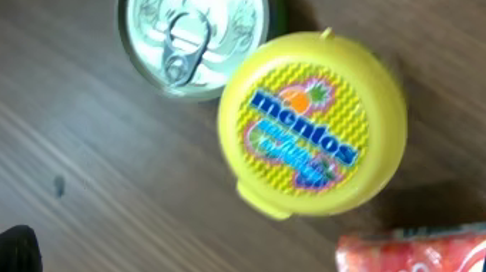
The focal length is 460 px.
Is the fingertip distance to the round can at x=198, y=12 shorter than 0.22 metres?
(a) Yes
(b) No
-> (a) Yes
